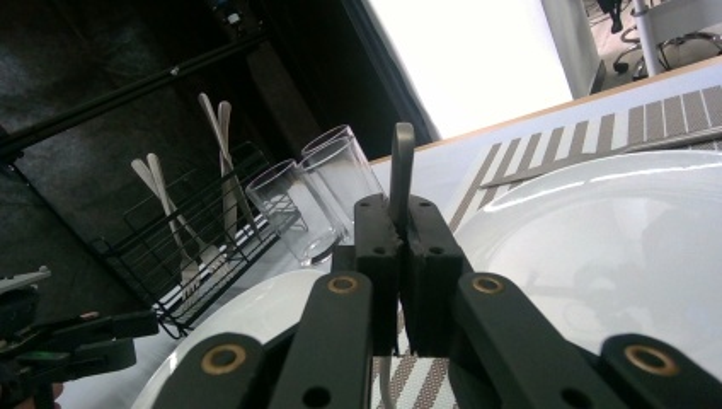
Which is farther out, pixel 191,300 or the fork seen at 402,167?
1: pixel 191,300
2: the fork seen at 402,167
1
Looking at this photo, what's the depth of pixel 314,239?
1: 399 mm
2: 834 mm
1
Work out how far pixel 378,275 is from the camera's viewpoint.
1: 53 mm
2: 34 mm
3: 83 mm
3
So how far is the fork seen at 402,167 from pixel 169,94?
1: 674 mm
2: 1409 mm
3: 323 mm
2
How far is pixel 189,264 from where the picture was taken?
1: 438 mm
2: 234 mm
1
